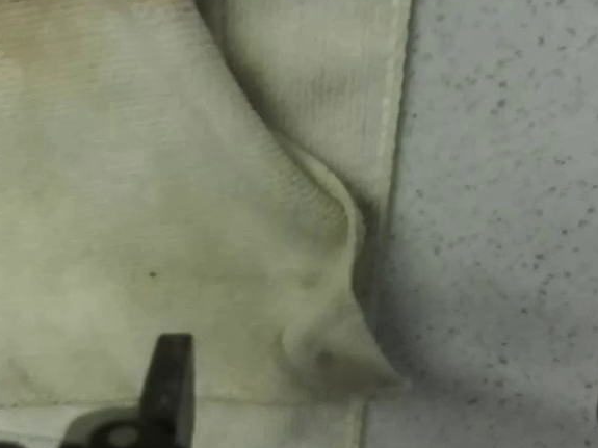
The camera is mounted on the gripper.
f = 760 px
depth at the point at [260, 391]: 0.245 m
camera-nearest of the point at [441, 122] and the point at [495, 424]: The point at [441, 122]
camera range to the point at [451, 205]: 0.217 m
3D distance between the point at [441, 122] and the point at [451, 205]: 0.024 m
the point at [309, 318] distance from lens: 0.231 m
depth at the point at [460, 77]: 0.204 m
